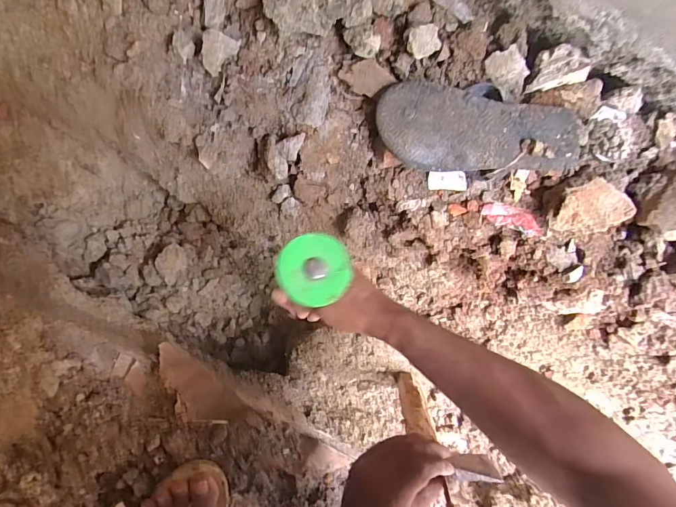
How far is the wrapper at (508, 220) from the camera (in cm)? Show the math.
Opposite edges: (481, 208), (543, 229)
True span ≈ 9.0 cm
Span in pixels = √((543 - 481)² + (229 - 208)²) = 65 px
Focal length ≈ 410 px
Distance from the camera = focal length · true span / span in pixels = 410 · 9.0 / 65 = 56.8 cm
